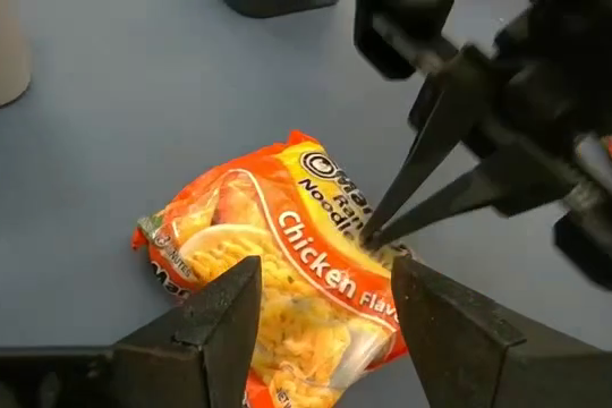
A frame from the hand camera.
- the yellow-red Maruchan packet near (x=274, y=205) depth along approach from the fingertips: 0.057m
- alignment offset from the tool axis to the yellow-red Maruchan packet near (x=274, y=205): left 0.019m; up 0.000m
